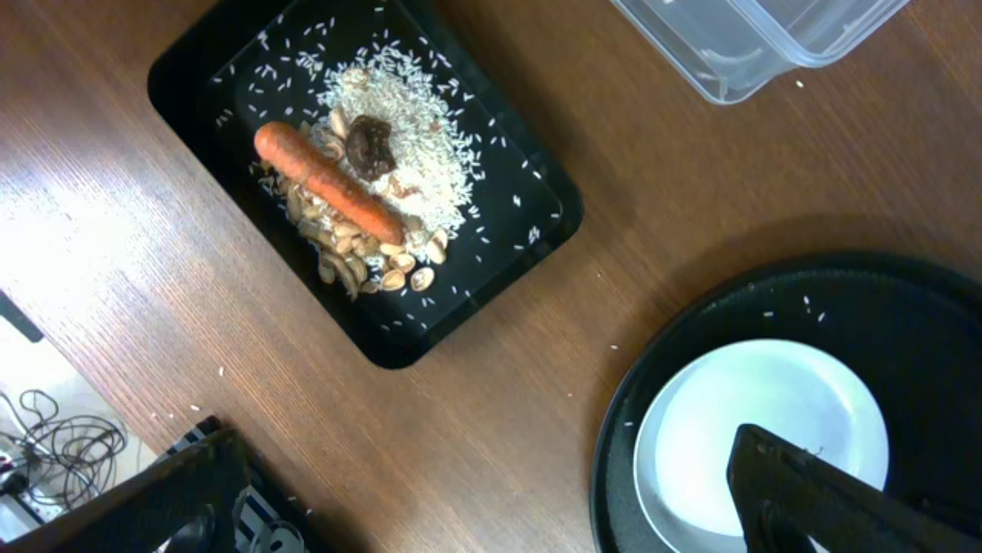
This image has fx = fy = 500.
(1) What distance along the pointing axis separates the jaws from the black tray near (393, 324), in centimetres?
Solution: 25.8 cm.
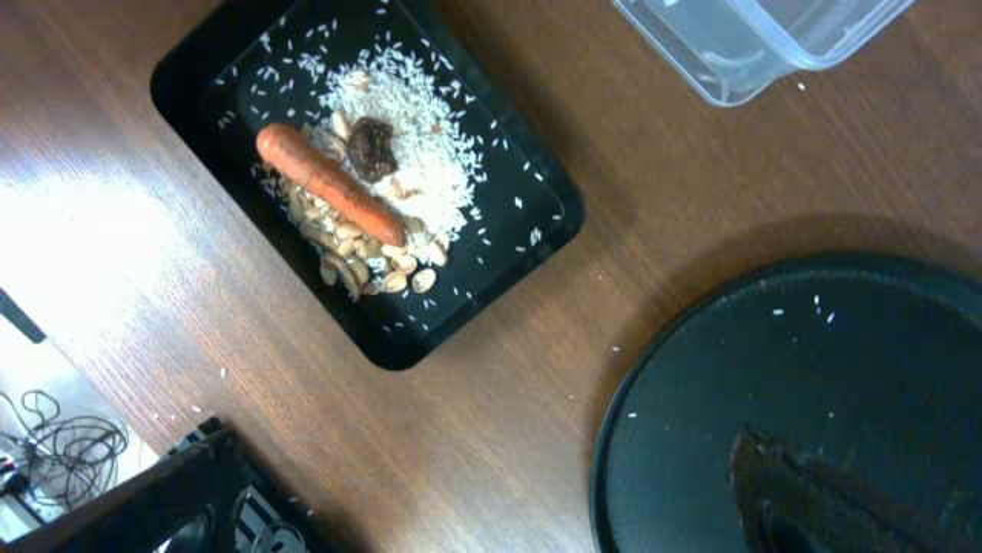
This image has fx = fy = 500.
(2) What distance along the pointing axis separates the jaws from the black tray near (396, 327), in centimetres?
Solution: 25.7 cm.
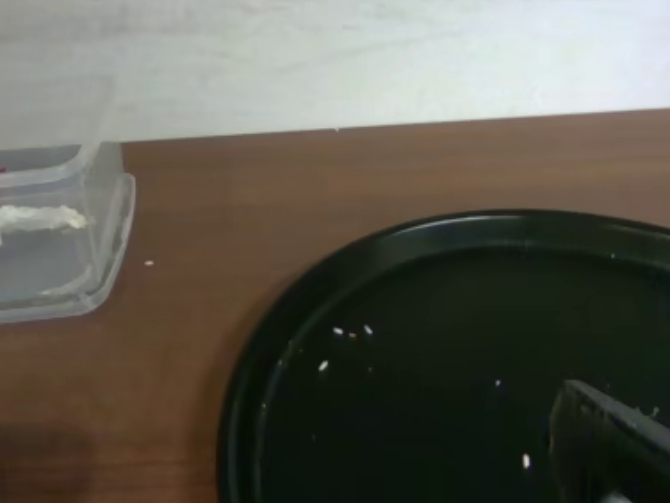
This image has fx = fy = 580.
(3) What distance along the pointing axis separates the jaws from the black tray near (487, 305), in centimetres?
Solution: 22.7 cm.
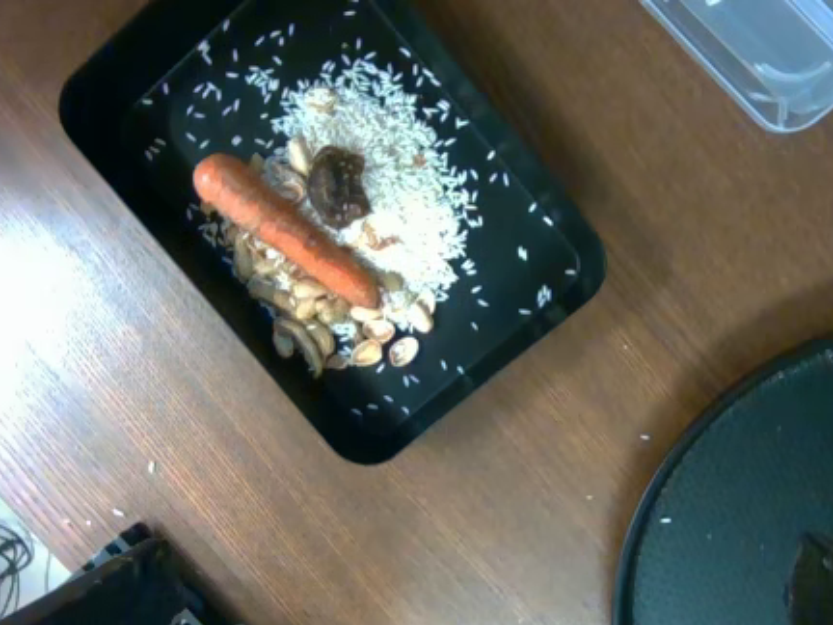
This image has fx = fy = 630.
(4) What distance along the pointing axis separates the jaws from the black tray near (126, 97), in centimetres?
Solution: 31.9 cm.
